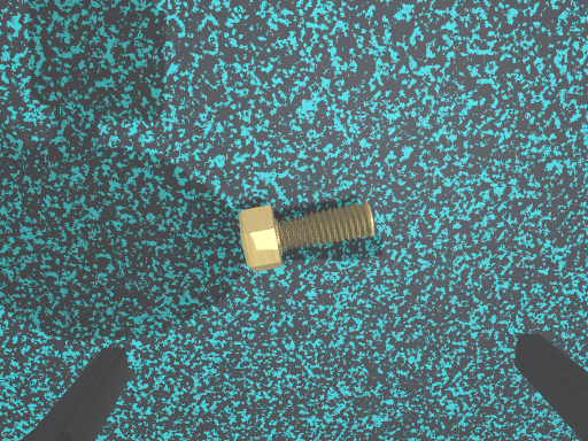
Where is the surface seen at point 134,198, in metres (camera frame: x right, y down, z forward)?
(-0.071, -0.010, 0.185)

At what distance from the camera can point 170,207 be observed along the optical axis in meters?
0.19

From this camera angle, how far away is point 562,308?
0.21m

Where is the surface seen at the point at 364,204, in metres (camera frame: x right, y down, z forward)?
(0.030, -0.007, 0.178)

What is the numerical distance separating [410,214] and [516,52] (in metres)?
0.08

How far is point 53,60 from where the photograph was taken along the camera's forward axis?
0.17 meters

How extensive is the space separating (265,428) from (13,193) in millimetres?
167

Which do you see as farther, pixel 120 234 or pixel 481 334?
pixel 481 334

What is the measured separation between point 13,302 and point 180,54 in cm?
13.8

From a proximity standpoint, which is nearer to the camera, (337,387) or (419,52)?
(419,52)

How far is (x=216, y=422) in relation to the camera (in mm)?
217

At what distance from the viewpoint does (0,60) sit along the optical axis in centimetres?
16.8

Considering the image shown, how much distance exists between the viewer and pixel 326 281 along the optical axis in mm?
201

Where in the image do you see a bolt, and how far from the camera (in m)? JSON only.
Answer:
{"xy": [276, 236], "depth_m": 0.173}

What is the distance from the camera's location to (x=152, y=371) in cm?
20.8

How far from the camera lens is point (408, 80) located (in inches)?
7.07

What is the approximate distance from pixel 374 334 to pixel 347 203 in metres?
0.07
